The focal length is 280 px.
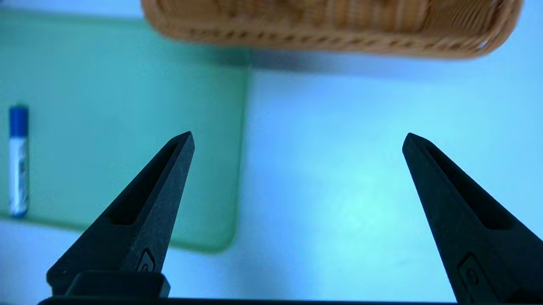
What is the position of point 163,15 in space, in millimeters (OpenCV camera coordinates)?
(-93, -118, 231)

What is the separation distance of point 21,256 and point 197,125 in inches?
12.80

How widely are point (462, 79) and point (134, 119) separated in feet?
1.23

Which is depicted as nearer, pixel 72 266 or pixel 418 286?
pixel 72 266

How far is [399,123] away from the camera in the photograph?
0.30 metres

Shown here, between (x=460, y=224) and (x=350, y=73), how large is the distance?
0.825ft

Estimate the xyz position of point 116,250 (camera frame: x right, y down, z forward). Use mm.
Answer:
(-37, 23, 65)

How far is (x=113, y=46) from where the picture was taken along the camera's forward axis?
327 millimetres

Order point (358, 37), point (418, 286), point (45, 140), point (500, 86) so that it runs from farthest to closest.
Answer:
point (45, 140), point (418, 286), point (500, 86), point (358, 37)

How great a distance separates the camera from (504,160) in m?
0.29

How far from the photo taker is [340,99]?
30.7 cm

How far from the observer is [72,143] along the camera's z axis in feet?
1.15

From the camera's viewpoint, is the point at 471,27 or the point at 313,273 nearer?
the point at 471,27

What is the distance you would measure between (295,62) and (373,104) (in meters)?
0.10

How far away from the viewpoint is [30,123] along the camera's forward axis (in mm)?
352

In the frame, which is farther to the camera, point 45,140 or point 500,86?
point 45,140

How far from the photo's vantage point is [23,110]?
34.4 centimetres

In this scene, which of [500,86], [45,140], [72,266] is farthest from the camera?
[45,140]

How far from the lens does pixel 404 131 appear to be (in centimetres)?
30.3

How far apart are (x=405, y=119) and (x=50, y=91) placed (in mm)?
430

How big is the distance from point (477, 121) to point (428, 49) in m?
0.14

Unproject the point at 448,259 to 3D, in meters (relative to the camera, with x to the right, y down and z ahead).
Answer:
(0.055, 0.033, 0.086)

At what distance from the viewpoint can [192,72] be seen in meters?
0.32
